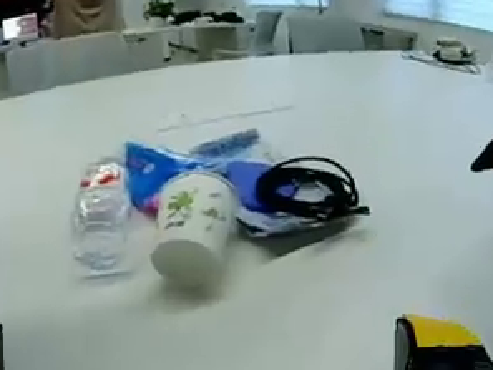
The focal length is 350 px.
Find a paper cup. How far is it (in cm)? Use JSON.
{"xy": [198, 199], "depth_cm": 28.0}
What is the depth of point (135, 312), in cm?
25.2
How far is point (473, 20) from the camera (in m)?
1.732
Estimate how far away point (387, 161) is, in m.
0.452
